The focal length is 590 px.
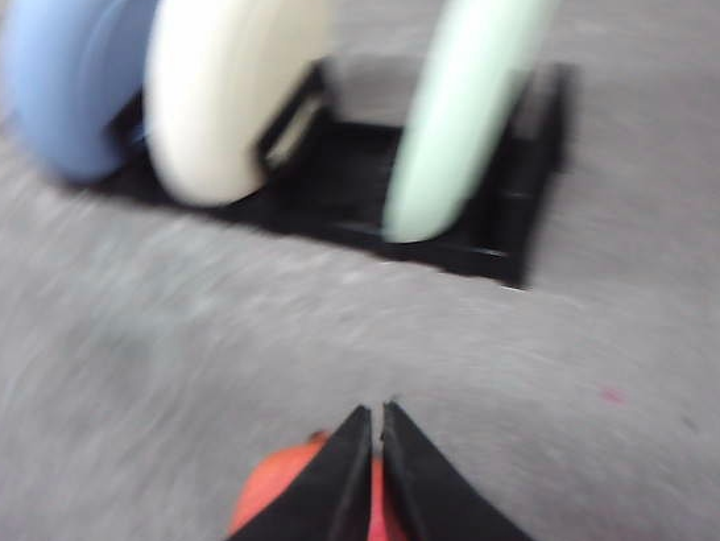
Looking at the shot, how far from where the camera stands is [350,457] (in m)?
0.099

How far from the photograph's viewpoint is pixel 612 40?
495 millimetres

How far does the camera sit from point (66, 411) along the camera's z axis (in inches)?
14.63

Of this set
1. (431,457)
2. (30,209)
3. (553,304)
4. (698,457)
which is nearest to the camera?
(431,457)

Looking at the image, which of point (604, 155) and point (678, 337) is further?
point (604, 155)

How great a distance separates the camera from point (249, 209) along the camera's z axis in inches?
16.57

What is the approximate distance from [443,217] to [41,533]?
0.274 m

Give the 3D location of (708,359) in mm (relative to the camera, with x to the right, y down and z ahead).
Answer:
(182, 47, 308)

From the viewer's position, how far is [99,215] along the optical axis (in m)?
0.487

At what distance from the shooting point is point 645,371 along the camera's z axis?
31.0cm

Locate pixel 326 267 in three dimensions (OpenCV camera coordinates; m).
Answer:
(-0.023, -0.002, 0.403)

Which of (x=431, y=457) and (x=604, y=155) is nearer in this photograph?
(x=431, y=457)

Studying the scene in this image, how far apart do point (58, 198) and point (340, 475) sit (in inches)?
19.62

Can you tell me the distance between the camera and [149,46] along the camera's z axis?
450 mm

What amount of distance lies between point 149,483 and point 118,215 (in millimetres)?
235

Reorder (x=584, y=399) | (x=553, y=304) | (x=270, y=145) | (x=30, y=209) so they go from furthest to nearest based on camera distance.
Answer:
(x=30, y=209)
(x=270, y=145)
(x=553, y=304)
(x=584, y=399)

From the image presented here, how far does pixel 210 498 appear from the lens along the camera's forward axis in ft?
1.041

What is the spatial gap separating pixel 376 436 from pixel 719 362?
7.17 inches

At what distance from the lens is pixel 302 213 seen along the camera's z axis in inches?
15.99

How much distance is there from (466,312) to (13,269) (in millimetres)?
348

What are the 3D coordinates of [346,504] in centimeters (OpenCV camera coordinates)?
(-0.2, 3.3, 8.4)

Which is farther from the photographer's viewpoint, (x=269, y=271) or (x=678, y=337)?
(x=269, y=271)

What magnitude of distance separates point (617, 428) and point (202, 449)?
0.729 feet
